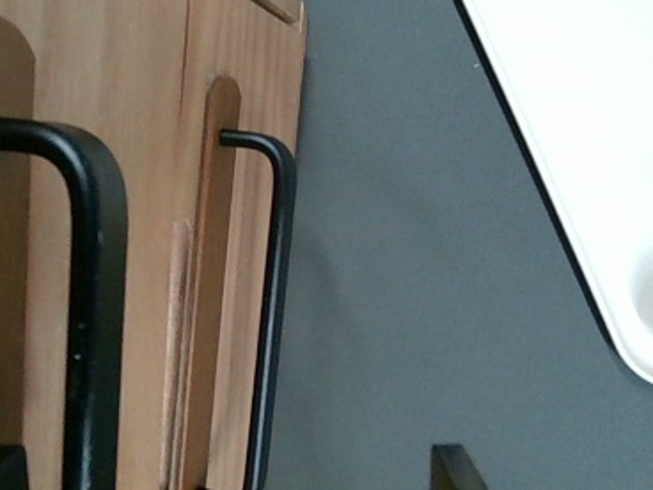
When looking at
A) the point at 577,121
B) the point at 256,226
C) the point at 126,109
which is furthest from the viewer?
the point at 577,121

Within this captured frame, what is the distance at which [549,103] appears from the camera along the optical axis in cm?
37.3

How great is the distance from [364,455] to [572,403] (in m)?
0.125

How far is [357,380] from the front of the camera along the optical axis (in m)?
0.423

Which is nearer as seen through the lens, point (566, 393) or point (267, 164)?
point (267, 164)

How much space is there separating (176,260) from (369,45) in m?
0.199

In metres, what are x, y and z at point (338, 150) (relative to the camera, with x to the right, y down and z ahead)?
(0.006, -0.057, 0.408)

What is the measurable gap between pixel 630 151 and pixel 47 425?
31.5 centimetres

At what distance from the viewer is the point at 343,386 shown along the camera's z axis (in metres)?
0.426

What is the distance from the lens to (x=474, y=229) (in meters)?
0.395

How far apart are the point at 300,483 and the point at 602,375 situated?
7.59 inches

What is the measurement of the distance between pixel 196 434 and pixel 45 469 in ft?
0.406

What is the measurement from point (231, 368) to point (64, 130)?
0.215m

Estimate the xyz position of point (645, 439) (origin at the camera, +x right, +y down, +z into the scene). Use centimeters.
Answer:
(17.2, 10.5, 38.9)

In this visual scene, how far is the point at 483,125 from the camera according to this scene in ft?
1.269

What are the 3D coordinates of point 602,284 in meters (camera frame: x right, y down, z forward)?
(0.146, 0.021, 0.379)

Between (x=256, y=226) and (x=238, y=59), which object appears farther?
(x=256, y=226)

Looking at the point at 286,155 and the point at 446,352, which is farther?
the point at 446,352

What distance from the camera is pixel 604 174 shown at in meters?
0.372

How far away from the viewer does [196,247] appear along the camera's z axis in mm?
275

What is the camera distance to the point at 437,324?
16.03 inches

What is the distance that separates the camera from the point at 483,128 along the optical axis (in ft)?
1.270

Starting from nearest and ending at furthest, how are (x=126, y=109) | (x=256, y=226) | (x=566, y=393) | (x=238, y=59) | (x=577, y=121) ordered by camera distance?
(x=126, y=109), (x=238, y=59), (x=256, y=226), (x=577, y=121), (x=566, y=393)
